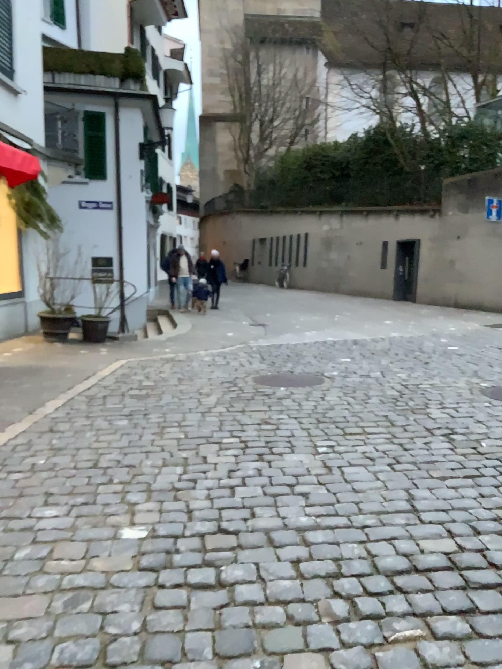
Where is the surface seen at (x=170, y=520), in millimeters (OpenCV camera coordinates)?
(-387, 935, 2713)

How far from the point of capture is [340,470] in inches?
131

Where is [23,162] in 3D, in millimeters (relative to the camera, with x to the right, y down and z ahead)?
(-1407, -1027, 3482)

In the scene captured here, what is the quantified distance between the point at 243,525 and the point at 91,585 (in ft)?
2.49

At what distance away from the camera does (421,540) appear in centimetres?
250

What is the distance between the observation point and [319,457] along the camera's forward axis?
11.7 ft

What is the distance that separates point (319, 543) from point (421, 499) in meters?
0.73

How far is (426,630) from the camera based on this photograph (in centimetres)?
193

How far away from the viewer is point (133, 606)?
2062mm

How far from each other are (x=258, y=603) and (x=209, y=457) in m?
1.53

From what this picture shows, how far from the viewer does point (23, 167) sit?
3467mm

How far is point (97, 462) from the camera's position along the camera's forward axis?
3.46 m

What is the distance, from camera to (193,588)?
7.12ft

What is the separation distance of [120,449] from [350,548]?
1.81 metres

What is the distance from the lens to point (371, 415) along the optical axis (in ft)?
14.6

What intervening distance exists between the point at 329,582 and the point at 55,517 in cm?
137

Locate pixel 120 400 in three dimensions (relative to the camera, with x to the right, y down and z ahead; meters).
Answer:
(-1.14, 0.64, 4.92)
